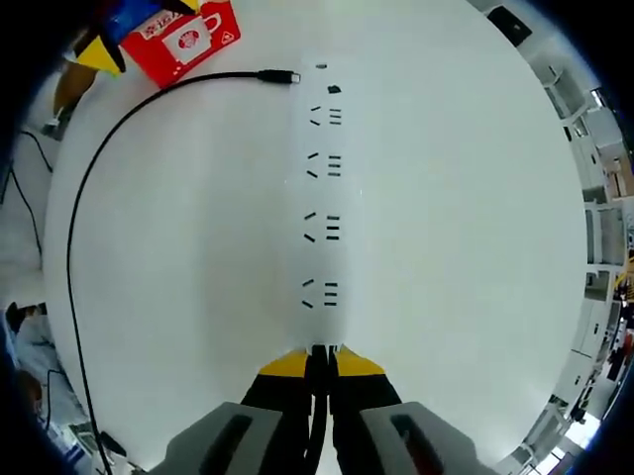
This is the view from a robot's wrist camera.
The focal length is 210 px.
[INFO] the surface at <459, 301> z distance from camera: 13.2 cm
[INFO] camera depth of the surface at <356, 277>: 12.9 cm
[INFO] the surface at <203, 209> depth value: 12.7 cm
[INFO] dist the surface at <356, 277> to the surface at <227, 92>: 18.0 cm
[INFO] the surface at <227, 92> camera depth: 12.7 cm
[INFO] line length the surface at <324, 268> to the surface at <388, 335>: 6.5 cm
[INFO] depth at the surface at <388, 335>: 13.0 cm
